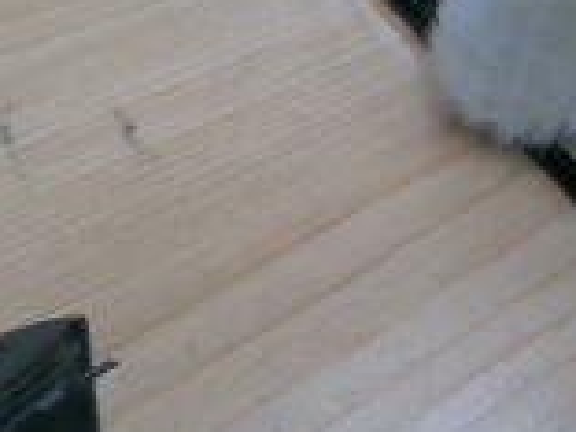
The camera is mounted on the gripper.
Tell me the distance between the camera and the spot at (x=459, y=90). Answer in cm. Answer in a sentence. Answer: Along the camera's viewing axis, the spot at (x=459, y=90) is 14.7 cm out.
distance from camera to the spot at (x=518, y=138) in cm? Answer in a sentence. Answer: Measured from the camera, the spot at (x=518, y=138) is 14.7 cm away.
Measure how far the spot at (x=459, y=90) and the spot at (x=38, y=179) are from each other. Answer in cm. Answer in a sentence. Answer: The vector from the spot at (x=459, y=90) to the spot at (x=38, y=179) has a length of 8.0 cm.
So how far away from us is the spot at (x=97, y=190) in this picture in cm? Answer in a sentence. Answer: The depth of the spot at (x=97, y=190) is 15.5 cm.
What's the distance between the spot at (x=131, y=352) and the spot at (x=518, y=138) in cm? Answer in a sentence. Answer: Going straight from the spot at (x=131, y=352) to the spot at (x=518, y=138) covers 7.9 cm.
Quick one: depth of the spot at (x=38, y=179) in cm? Answer in a sentence. Answer: The camera is separated from the spot at (x=38, y=179) by 15.8 cm.
What is the true 3D distance from the spot at (x=312, y=422) to the spot at (x=315, y=197) in cm? Answer in a sentence. Answer: The distance from the spot at (x=312, y=422) to the spot at (x=315, y=197) is 4.4 cm.
Tell me which of the spot at (x=315, y=197) and the spot at (x=312, y=422) is more distant from the lens. Answer in a sentence. Answer: Of the spot at (x=315, y=197) and the spot at (x=312, y=422), the more remote from the camera is the spot at (x=315, y=197).
